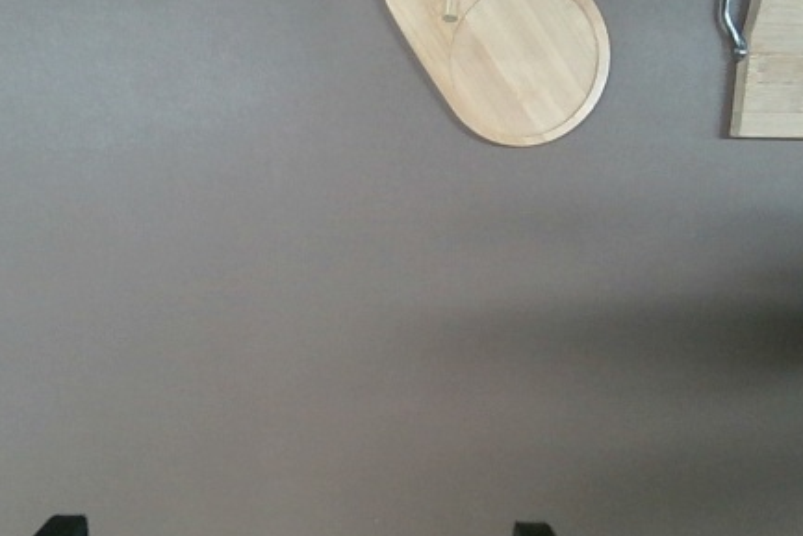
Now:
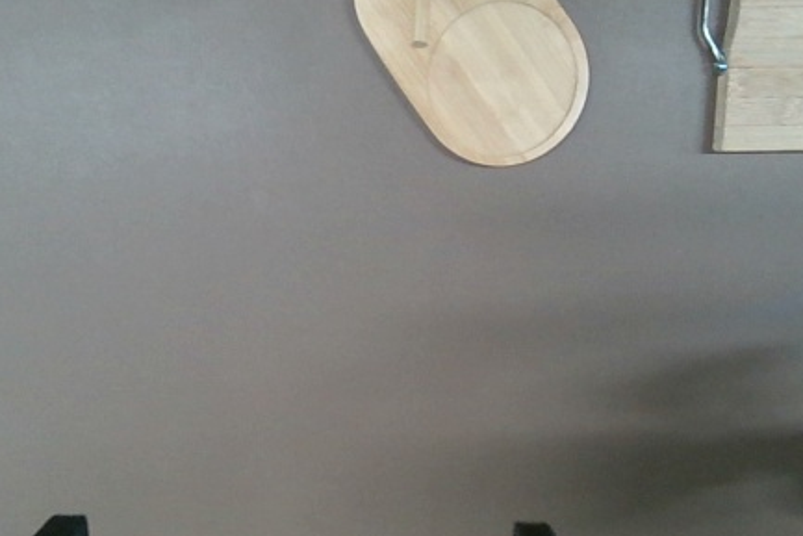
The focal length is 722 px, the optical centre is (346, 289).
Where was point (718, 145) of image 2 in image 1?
[736, 131]
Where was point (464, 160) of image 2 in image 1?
[484, 139]
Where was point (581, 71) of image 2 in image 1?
[602, 53]
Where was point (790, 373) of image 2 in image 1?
[799, 359]
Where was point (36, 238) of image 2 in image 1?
[57, 207]
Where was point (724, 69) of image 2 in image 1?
[744, 55]
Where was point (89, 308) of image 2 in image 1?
[108, 278]
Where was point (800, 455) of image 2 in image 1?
out of view
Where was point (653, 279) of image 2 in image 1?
[667, 262]
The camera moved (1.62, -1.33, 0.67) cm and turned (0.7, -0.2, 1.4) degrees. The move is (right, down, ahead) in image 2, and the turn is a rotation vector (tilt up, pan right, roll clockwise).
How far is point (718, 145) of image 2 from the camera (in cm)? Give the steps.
Match in image 1: (736, 131)
Lens distortion: small
Corrected for the turn = (736, 131) rotated by (-0.7, 0.2, -1.4) degrees = (734, 130)
Parallax in x = 734 - 718 = 16 px
Pixels from centre = 734 - 346 = 388 px
Depth = (focal length * move right - pixels from centre * move ahead) / parallax = (722 * 1.62 - 388 * 0.67) / 16 = (1169.64 - 259.96) / 16 = 909.68 / 16 = 56.9 cm
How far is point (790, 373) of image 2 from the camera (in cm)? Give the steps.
Match in image 1: (799, 359)
Lens distortion: small
Corrected for the turn = (799, 359) rotated by (-0.7, 0.2, -1.4) degrees = (805, 357)
Parallax in y = 357 - 373 = -16 px
Pixels from centre = 357 - 289 = 68 px
Depth = (focal length * move down - pixels from centre * move ahead) / parallax = (722 * (-1.33) - 68 * 0.67) / (-16) = (-960.26 - 45.56) / (-16) = -1005.82 / (-16) = 62.9 cm
